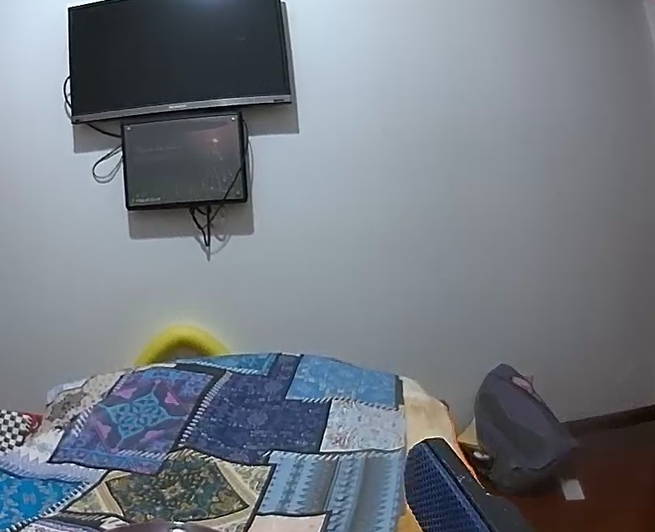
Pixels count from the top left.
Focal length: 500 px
Guess how far pixel (541, 352) is from the lens.
183 centimetres
Find the depth of pixel (19, 376).
156 centimetres
Distance of pixel (257, 273) from camera < 90 centimetres?
no
I want to know how far pixel (609, 291) is from the camera.
184 centimetres
Depth of pixel (214, 290) from the viewer?
164 centimetres
